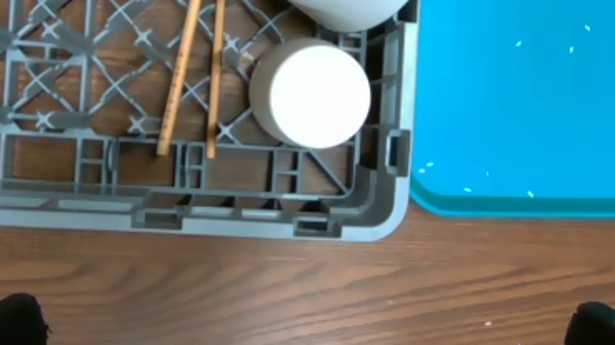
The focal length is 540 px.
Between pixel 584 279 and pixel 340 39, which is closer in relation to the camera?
pixel 340 39

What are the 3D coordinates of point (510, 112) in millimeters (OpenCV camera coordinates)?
(169, -50, 447)

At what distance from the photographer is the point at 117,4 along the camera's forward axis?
39.1cm

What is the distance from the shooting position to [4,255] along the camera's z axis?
0.410 meters

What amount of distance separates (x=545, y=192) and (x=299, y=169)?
0.213 meters

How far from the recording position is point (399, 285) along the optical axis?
453mm

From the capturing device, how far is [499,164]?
45.0 cm

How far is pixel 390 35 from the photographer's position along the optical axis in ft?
1.159

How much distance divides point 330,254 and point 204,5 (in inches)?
8.54

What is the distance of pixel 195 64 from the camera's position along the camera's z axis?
399mm

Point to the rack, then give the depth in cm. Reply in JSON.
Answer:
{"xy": [22, 192], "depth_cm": 35.2}

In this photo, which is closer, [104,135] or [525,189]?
[104,135]

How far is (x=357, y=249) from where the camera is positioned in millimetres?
445

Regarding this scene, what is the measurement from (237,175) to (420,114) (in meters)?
0.155

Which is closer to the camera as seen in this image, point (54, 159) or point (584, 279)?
point (54, 159)

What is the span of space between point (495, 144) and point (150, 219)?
0.281m

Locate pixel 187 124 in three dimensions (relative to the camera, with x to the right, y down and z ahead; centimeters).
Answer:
(-9.0, -3.6, 40.4)

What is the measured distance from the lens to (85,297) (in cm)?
42.1
